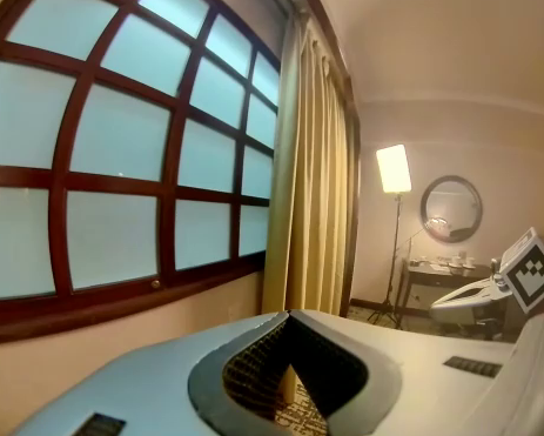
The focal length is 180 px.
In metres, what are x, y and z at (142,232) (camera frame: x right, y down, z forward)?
(-0.352, 0.037, 0.431)

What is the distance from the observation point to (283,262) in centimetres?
72.1

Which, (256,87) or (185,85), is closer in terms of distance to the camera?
(185,85)

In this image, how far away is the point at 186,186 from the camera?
532 millimetres

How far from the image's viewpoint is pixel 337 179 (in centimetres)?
130.4

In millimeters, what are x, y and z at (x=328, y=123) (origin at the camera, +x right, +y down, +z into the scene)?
(375, -647, 1087)

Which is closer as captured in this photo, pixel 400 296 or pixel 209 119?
pixel 209 119

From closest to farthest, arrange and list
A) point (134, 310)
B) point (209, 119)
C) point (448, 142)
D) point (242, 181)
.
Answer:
point (134, 310) < point (209, 119) < point (242, 181) < point (448, 142)

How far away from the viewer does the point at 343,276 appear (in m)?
1.697

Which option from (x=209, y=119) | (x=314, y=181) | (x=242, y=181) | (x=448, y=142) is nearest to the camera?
(x=209, y=119)

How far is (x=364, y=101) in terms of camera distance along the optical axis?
78.36 inches

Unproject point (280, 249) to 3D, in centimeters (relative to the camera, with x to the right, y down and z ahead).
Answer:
(3.3, 13.3, 73.2)

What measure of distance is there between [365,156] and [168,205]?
2.273m

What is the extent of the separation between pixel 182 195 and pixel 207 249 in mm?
209

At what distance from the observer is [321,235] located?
1.019 meters

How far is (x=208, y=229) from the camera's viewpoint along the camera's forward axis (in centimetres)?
61.7

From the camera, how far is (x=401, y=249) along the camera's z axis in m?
1.793

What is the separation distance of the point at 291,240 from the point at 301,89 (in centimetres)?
75.7

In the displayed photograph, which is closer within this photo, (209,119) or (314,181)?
(209,119)

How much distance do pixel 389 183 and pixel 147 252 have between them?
178.9cm

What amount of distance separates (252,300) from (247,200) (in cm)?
47.4

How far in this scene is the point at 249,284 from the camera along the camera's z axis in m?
0.788

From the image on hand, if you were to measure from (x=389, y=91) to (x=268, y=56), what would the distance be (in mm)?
2003
